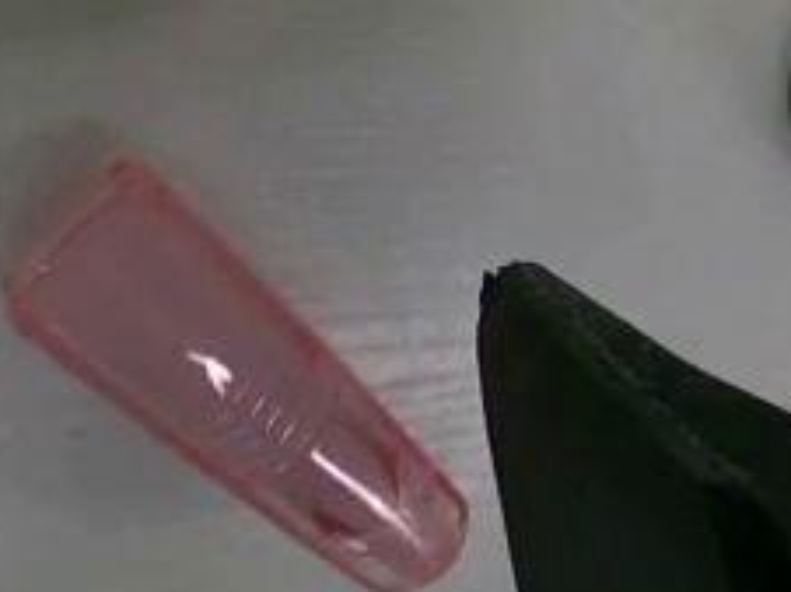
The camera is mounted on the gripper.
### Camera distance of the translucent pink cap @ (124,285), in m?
It's 0.180 m away.

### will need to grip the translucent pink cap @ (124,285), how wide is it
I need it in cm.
roughly 2.5 cm

